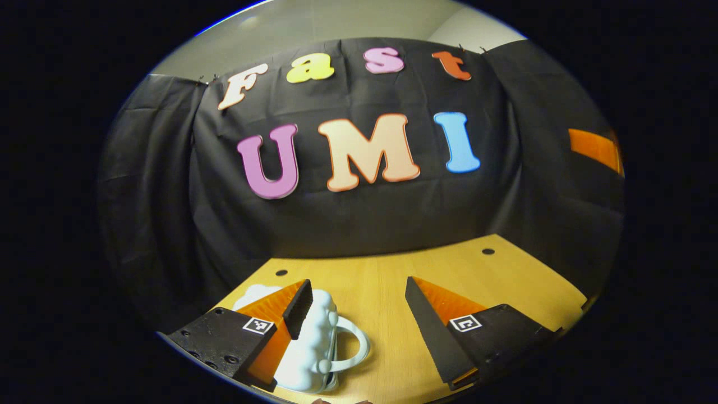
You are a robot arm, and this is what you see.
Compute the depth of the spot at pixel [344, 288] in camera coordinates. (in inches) 20.6
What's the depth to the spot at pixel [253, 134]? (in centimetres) 62.5
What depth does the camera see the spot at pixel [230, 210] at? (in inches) 28.7
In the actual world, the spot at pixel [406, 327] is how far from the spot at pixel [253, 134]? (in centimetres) 93.4
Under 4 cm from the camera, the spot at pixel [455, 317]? nope
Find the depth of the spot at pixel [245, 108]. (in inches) 23.6
